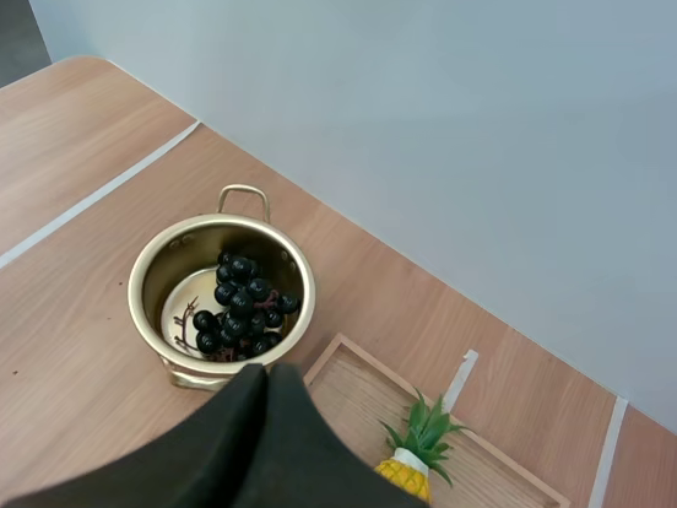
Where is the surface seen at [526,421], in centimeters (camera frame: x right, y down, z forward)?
(19.5, 17.4, 49.5)

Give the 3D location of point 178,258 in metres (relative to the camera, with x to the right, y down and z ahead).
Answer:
(-0.161, 0.004, 0.472)

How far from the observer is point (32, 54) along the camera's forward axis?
1.658 meters

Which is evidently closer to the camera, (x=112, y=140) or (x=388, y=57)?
(x=388, y=57)

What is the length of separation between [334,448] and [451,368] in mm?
462

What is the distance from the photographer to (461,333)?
53.9 centimetres

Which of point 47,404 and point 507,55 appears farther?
point 47,404

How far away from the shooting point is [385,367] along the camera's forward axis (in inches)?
18.51

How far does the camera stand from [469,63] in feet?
1.252

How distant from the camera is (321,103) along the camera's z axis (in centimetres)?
49.8

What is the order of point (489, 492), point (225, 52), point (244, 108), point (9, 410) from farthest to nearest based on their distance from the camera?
point (244, 108), point (225, 52), point (489, 492), point (9, 410)

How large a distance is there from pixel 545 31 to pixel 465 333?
0.320 metres

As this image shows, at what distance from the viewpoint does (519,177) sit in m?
0.426

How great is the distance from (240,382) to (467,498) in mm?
406

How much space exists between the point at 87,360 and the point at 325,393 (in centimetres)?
22.6

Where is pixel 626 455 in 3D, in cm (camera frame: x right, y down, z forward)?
(29.8, 20.9, 49.7)

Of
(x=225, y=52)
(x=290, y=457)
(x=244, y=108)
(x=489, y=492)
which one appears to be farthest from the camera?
(x=244, y=108)

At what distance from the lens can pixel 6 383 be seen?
40.8cm

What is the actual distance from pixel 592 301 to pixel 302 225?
32.2 cm

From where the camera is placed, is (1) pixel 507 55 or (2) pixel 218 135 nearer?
(1) pixel 507 55

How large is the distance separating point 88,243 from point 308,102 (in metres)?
0.281

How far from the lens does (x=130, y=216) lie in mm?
532

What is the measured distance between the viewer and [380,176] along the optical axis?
1.707 feet
